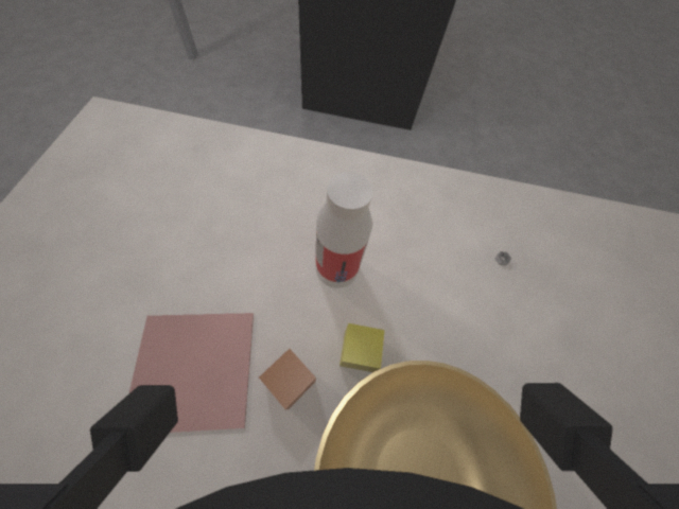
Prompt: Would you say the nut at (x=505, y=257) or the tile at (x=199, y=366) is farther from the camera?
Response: nut

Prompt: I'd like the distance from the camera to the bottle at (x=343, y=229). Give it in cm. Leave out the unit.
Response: 21.3

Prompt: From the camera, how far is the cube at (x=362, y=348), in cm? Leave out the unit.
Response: 24.6

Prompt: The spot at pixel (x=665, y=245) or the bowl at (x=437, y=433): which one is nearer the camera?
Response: bowl at (x=437, y=433)

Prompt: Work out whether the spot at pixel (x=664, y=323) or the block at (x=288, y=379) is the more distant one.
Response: spot at pixel (x=664, y=323)

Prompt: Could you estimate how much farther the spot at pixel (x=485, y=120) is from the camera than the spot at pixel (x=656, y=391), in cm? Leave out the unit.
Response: 138.9

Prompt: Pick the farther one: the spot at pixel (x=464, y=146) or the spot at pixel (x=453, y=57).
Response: spot at pixel (x=453, y=57)

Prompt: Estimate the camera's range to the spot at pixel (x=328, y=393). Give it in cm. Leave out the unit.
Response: 25.7

